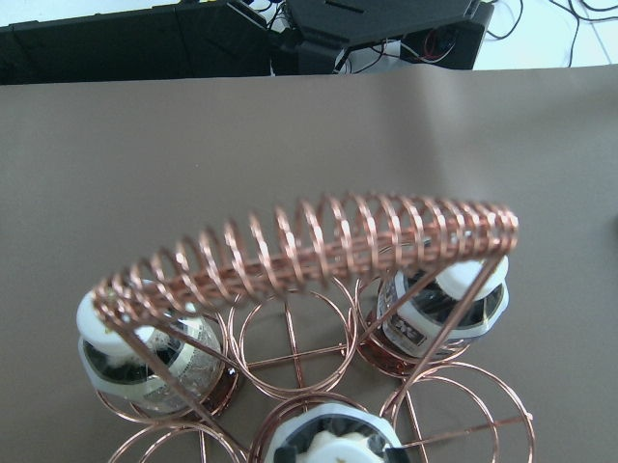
What distance is the point at x=119, y=234 from the camera at?
Approximately 44.7 cm
Quick check: how far is the point at x=258, y=318 from the point at x=259, y=177?
Approximately 15.5 cm
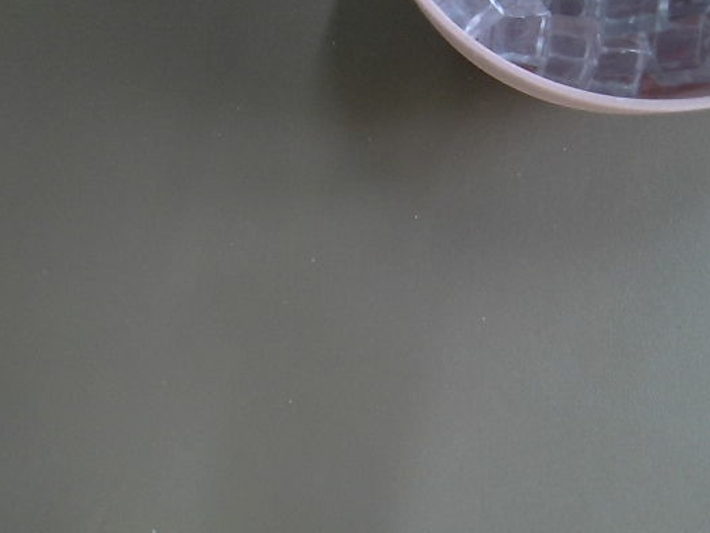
What distance is the point at x=469, y=12 from the camera at?
Approximately 23.6 cm
Quick check: how far is the point at x=436, y=23 from the point at x=412, y=457?
Approximately 19.5 cm
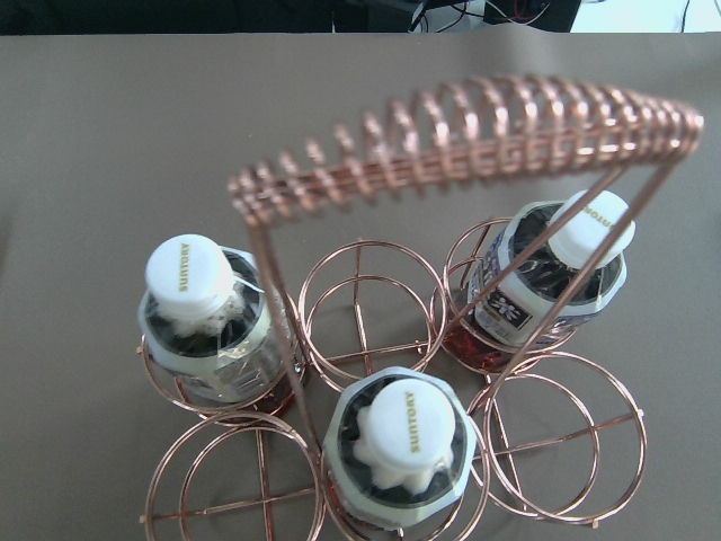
What distance is the point at x=515, y=301 from the camera at?
Approximately 25.3 cm
Quick check: how far is the point at x=197, y=322 from the point at x=655, y=514?
Approximately 35.1 cm
